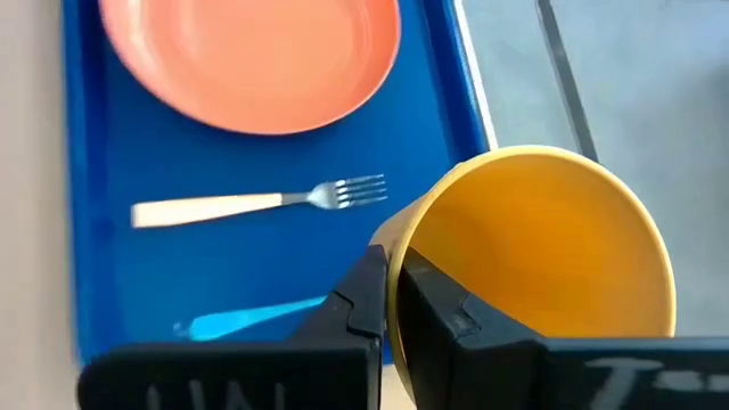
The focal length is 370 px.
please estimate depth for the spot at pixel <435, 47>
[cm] approx. 39.9 cm
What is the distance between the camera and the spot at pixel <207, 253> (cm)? approx. 29.9 cm
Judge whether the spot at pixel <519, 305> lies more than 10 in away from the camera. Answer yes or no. no
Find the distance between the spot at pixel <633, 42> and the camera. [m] approx. 1.657 m
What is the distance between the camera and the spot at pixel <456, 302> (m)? approx. 0.070 m
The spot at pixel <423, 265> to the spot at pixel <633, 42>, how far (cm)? approx. 211.6 cm
